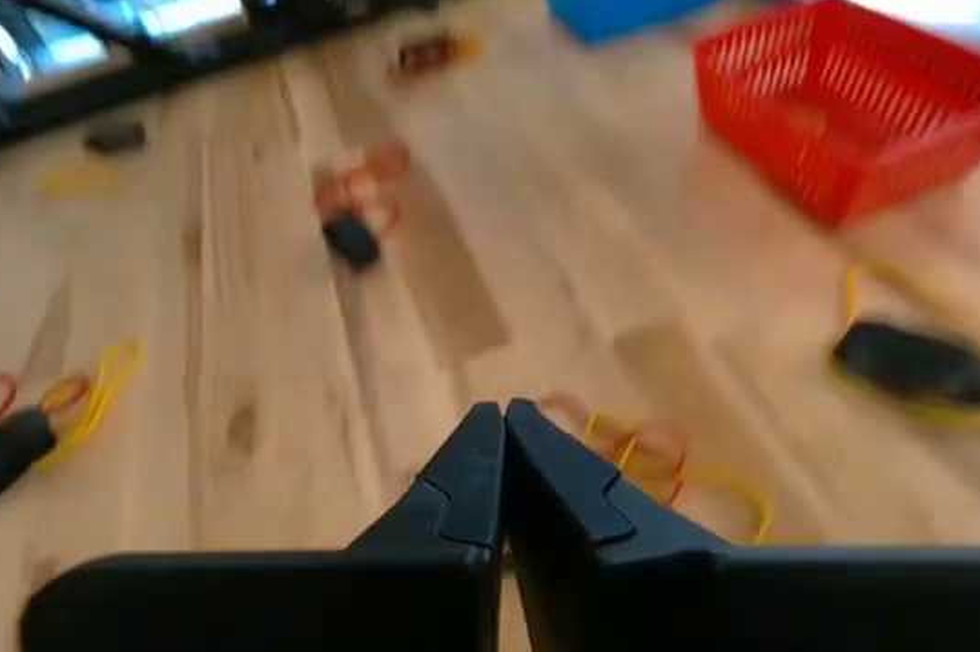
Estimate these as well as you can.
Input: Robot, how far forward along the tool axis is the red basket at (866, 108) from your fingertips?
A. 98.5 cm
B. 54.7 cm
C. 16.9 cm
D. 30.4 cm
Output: D
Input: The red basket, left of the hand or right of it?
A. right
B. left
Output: A
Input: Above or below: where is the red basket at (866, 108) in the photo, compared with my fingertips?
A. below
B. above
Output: B
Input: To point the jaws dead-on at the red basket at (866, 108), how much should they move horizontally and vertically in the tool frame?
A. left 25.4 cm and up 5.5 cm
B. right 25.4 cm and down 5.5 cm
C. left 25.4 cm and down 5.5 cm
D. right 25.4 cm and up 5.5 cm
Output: D
